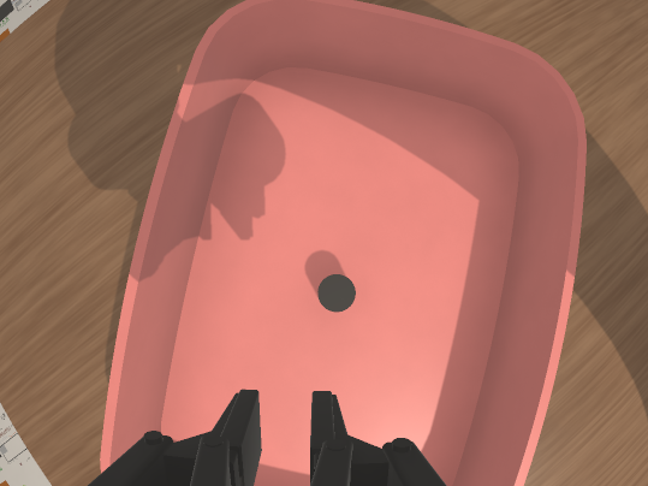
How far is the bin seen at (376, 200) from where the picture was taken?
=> approx. 27.6cm
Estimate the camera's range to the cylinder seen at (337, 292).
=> approx. 24.3cm
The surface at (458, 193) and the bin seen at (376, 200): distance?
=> approx. 5.6cm
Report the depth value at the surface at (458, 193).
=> approx. 27.7cm
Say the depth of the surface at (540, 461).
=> approx. 25.9cm
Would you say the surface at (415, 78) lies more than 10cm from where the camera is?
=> yep
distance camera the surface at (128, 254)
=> approx. 27.3cm
